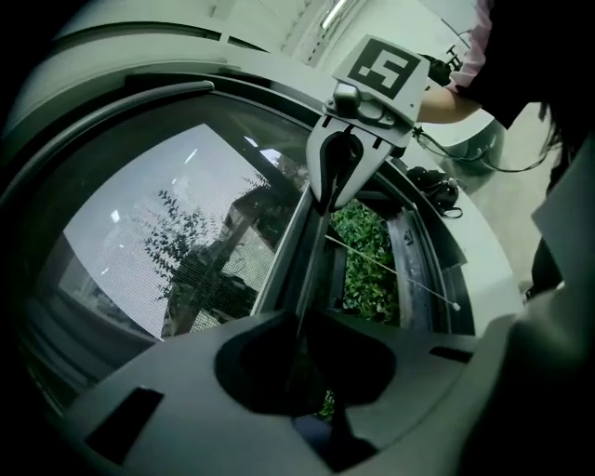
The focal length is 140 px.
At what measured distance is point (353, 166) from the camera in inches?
5.79

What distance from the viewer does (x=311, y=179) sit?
0.168m

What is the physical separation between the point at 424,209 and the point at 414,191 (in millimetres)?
101

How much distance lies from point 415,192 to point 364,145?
45.2 centimetres

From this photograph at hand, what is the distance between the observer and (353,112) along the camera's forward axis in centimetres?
11.5

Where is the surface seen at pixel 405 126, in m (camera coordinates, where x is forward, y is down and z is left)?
(0.104, -0.120, -0.114)

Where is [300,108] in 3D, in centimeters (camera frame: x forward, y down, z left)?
(31.2, -37.0, -0.4)

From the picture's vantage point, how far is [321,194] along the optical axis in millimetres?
166

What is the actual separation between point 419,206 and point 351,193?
1.642ft

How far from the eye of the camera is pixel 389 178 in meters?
0.402

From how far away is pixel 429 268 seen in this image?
27.2cm

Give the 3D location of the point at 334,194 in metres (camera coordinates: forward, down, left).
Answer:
(0.169, -0.055, -0.044)

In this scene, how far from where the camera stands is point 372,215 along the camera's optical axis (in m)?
0.689

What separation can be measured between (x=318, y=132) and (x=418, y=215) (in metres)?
0.433

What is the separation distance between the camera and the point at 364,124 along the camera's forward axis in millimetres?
121

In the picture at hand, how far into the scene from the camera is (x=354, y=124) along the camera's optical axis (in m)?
0.125

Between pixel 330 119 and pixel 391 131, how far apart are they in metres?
0.073
